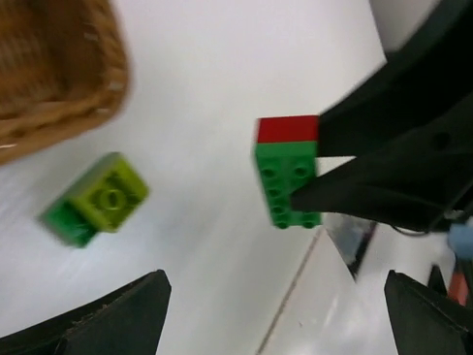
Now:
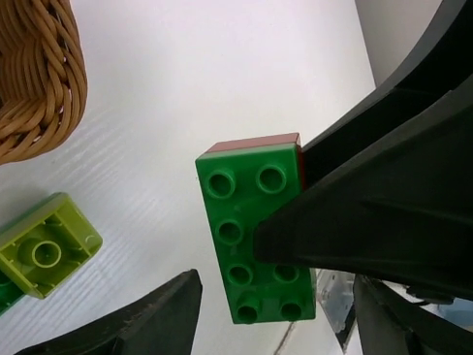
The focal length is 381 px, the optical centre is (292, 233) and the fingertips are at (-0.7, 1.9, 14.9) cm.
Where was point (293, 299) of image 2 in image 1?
[310, 220]
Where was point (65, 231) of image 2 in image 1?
[124, 182]
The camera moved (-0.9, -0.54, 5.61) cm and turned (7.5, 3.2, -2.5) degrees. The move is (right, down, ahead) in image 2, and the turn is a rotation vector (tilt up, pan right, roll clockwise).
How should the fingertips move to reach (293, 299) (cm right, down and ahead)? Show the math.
Same point in image 1: (310, 220)
Lens distortion: small
Corrected for the turn = (310, 220) rotated by (-7.5, -3.2, 2.5) degrees = (288, 270)
Disparity in y = 270 - 299 = -29 px
Pixels from centre = 270 - 233 = 37 px
Depth = (focal length * move down - pixels from centre * move ahead) / disparity = (381 * (-0.54) - 37 * 5.61) / (-29) = (-205.74 - 207.57) / (-29) = -413.31 / (-29) = 14.3 cm
Right of the camera = (x - centre x) * depth / focal length = (293 - 292) * 14.3 / 381 = 0.0 cm
Down from the camera = (y - centre y) * depth / focal length = (299 - 233) * 14.3 / 381 = 2.5 cm
Offset = (right, down, depth) - fingertips = (0.0, 2.5, 14.3) - (-0.7, 1.9, 14.9) = (0.7, 0.6, -0.6) cm
Between the fingers? yes
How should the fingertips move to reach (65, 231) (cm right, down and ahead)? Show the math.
Same point in image 1: (124, 182)
Lens distortion: small
Corrected for the turn = (124, 182) rotated by (-7.5, -3.2, 2.5) degrees = (101, 224)
Disparity in x = 101 - 65 = 36 px
Pixels from centre = 101 - 292 = -191 px
Depth = (focal length * move right - pixels from centre * move ahead) / disparity = (381 * (-0.9) - (-191) * 5.61) / 36 = (-342.9 - (-1071.51)) / 36 = 728.61 / 36 = 20.2 cm
Right of the camera ~ -12.2 cm
Down from the camera ~ -0.1 cm
Offset = (right, down, depth) - fingertips = (-12.2, -0.1, 20.2) - (-0.7, 1.9, 14.9) = (-11.5, -2.0, 5.3) cm
Between the fingers? no
